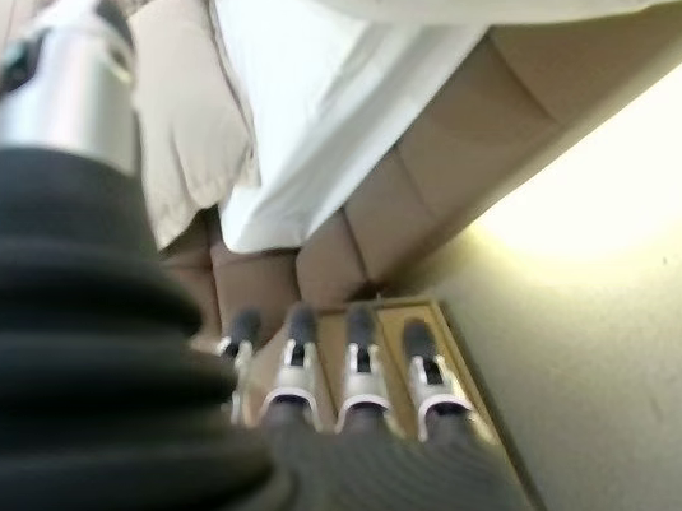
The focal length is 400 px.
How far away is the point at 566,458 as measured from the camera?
696mm

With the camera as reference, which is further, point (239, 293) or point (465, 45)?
point (239, 293)

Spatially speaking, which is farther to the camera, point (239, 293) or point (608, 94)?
point (239, 293)

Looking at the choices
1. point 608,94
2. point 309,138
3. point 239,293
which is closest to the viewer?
point 608,94

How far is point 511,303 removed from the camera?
29.62 inches

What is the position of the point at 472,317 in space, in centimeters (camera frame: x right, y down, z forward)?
(25.1, 11.9, 80.9)

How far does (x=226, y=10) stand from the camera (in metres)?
0.876

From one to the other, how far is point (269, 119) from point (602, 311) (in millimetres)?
625

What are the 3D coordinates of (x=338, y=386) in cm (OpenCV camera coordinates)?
(-0.7, 20.5, 64.0)

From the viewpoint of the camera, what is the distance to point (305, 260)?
918 mm

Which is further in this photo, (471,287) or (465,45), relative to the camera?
(471,287)

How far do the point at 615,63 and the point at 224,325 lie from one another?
0.789 meters

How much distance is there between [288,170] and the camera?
2.333 feet

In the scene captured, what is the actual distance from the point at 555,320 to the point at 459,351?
19.5 centimetres

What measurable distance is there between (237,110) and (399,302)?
0.506 m

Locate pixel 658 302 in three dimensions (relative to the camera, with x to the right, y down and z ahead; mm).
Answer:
(434, 63, 600)

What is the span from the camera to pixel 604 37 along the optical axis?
1.490 ft

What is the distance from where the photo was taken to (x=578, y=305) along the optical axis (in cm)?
67.5

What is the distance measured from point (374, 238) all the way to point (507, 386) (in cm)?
35.7

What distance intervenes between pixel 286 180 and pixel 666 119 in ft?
1.854

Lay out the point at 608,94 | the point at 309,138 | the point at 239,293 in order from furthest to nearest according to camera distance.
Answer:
the point at 239,293 → the point at 309,138 → the point at 608,94

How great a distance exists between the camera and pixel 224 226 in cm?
90.8

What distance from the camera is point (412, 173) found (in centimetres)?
66.2
